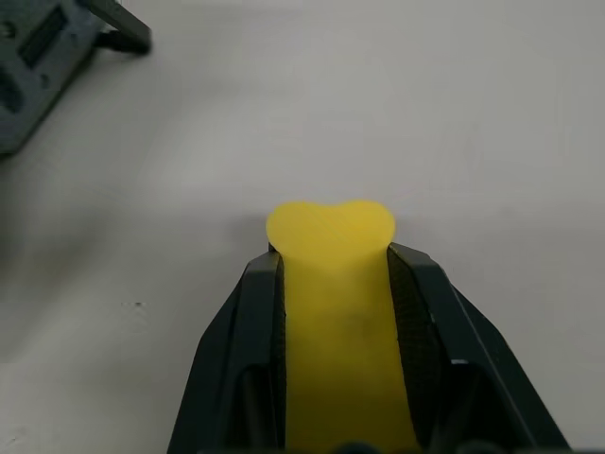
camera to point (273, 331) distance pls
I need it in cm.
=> 6.6 centimetres.
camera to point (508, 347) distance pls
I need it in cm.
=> 6.4 centimetres.
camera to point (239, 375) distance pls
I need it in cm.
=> 6.0 centimetres.
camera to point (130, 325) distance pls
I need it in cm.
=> 10.0 centimetres.
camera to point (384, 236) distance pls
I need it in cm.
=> 10.0 centimetres.
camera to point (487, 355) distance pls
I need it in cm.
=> 6.2 centimetres.
